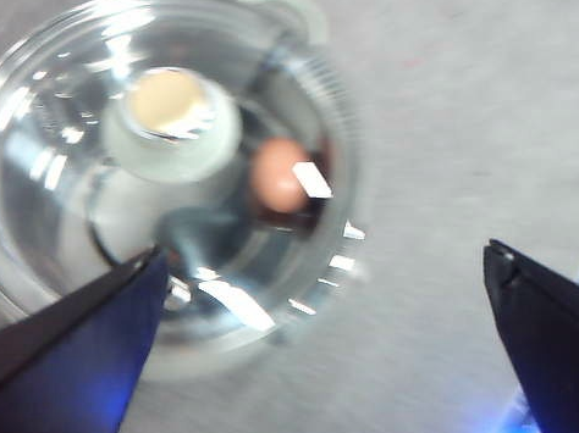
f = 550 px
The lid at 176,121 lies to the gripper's left.
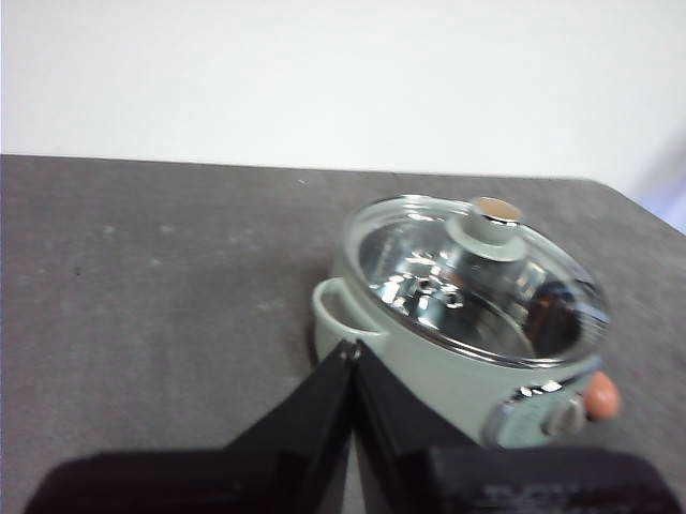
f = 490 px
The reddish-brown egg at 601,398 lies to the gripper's right.
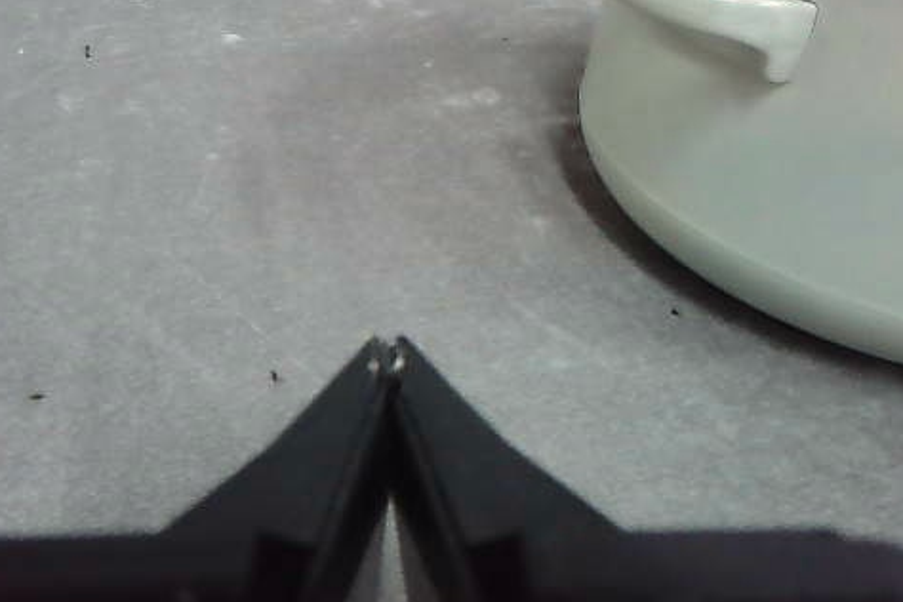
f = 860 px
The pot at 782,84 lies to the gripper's right.
